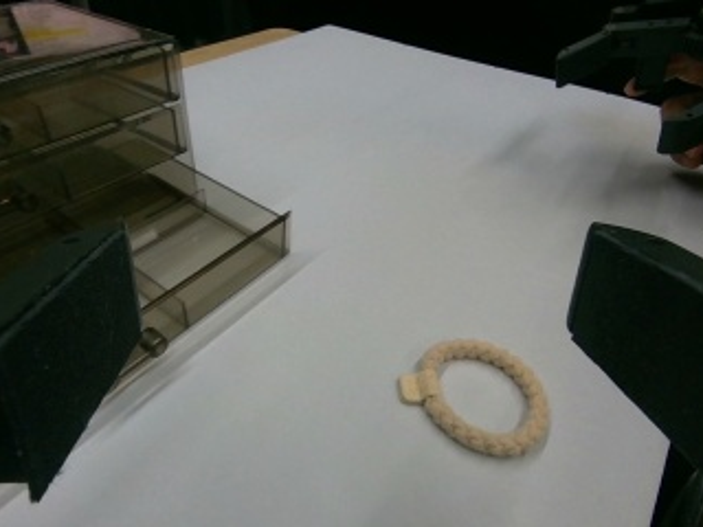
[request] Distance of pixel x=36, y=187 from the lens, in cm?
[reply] 22.2 centimeters
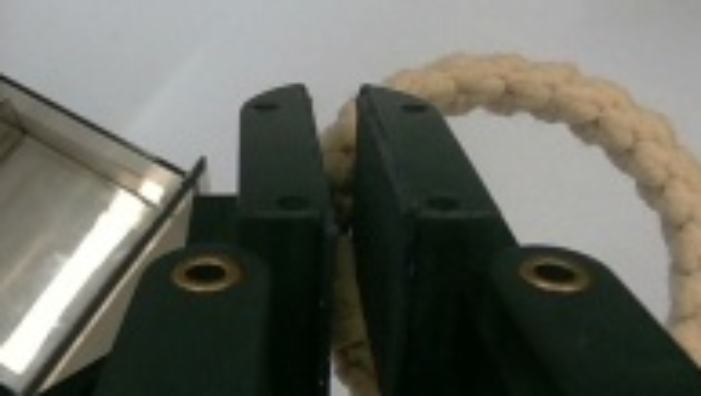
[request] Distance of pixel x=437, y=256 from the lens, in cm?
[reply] 7.9 centimeters
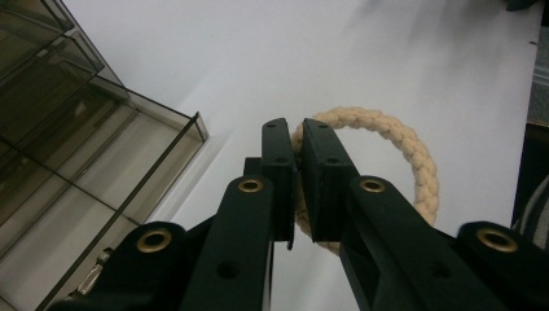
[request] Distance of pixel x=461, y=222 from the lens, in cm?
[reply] 17.2 centimeters
